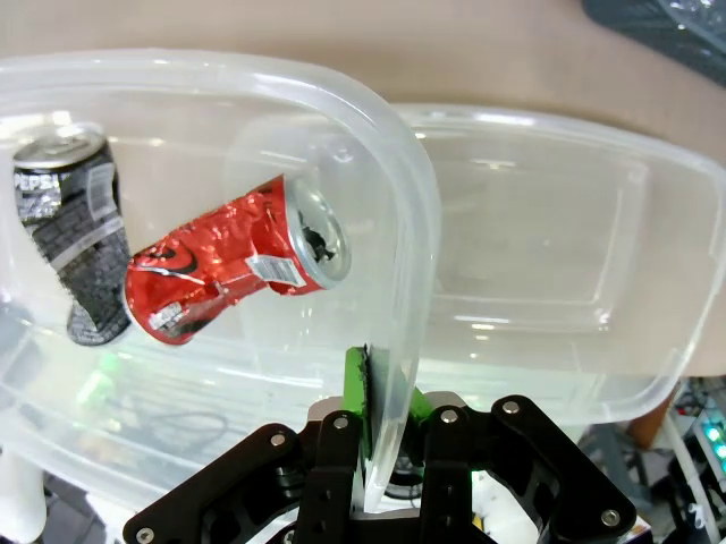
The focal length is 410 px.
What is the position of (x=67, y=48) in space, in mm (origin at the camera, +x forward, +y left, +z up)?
(275, 285, 224)

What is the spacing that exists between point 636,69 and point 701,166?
0.349 ft

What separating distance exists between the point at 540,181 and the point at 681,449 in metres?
1.760

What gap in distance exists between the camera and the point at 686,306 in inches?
12.79

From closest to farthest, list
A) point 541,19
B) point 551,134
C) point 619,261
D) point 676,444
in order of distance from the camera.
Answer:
point 541,19 < point 551,134 < point 619,261 < point 676,444

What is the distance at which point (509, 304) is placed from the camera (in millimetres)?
350

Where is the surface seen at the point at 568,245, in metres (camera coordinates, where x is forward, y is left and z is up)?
(0.317, -0.173, 0.030)

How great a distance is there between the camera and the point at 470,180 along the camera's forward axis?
303 mm

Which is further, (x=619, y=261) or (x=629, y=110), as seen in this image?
(x=619, y=261)

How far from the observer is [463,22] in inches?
9.76

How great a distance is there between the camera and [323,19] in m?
0.258

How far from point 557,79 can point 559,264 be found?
15.4 centimetres

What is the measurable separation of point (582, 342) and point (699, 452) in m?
2.047

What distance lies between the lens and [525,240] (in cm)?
32.0

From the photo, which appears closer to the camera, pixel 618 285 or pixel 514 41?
pixel 514 41

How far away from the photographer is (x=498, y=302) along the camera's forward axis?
35.0cm

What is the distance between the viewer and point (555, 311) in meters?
0.347

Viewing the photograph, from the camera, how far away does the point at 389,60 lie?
0.880ft

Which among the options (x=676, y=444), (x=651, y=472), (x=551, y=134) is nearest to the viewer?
(x=551, y=134)

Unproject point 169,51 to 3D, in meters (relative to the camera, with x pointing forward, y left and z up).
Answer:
(0.268, 0.155, 0.183)

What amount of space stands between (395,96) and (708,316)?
1.265ft

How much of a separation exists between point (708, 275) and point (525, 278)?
8.07 inches

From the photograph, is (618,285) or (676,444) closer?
(618,285)
